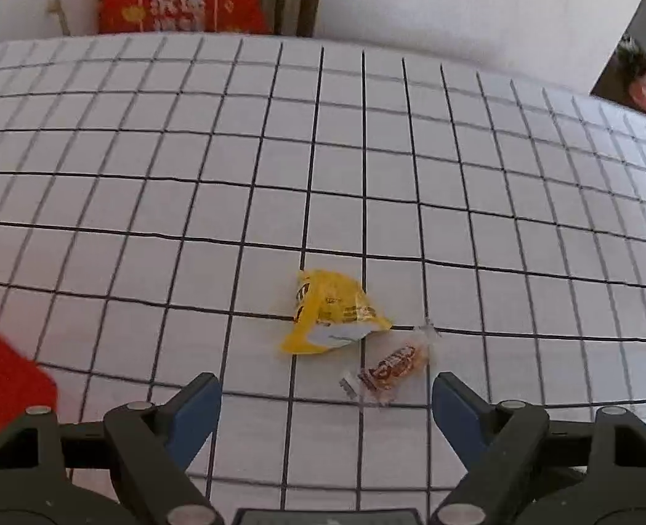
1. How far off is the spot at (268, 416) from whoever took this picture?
233 millimetres
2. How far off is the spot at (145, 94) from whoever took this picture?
348 millimetres
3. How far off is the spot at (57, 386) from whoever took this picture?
223 millimetres
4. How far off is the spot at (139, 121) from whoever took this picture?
332 millimetres
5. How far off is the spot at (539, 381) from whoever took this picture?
257 millimetres
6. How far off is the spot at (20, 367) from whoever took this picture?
181 millimetres
